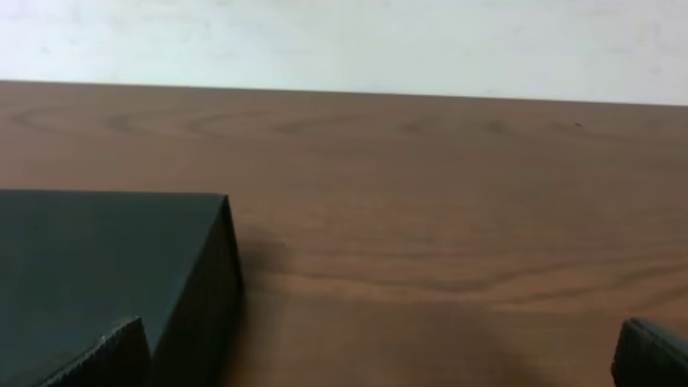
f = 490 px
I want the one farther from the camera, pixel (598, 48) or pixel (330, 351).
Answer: Pixel (598, 48)
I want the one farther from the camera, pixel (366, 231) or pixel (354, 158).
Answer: Pixel (354, 158)
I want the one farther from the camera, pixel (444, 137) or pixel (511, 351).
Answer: Pixel (444, 137)
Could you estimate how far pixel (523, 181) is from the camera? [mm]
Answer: Roughly 445 mm
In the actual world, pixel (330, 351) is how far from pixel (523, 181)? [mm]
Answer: Roughly 252 mm
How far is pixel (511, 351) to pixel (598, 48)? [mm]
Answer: Roughly 405 mm
